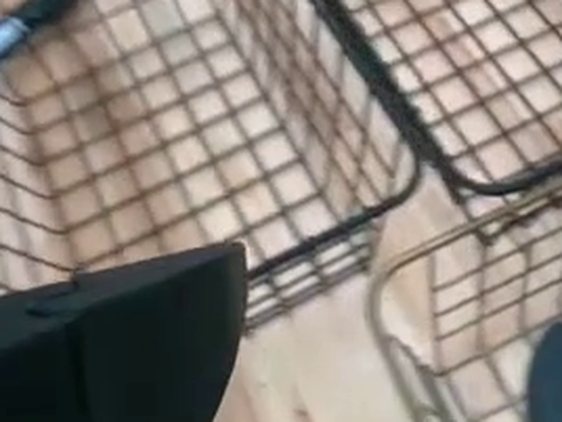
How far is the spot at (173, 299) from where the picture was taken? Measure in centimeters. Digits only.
8.3
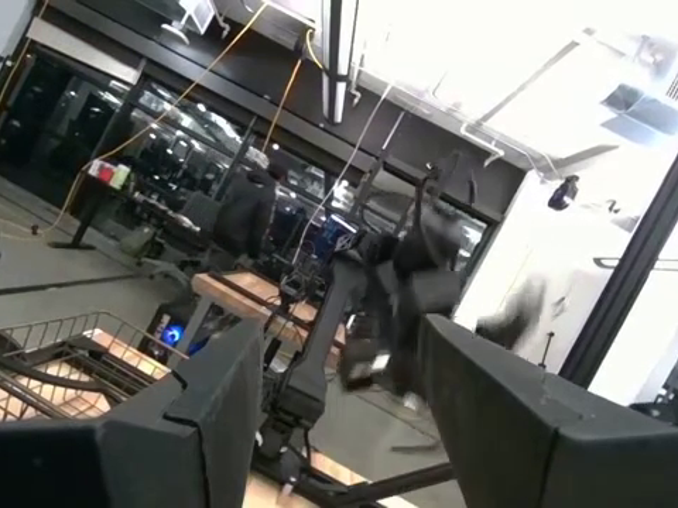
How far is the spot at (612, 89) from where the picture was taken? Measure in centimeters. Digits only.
271.4
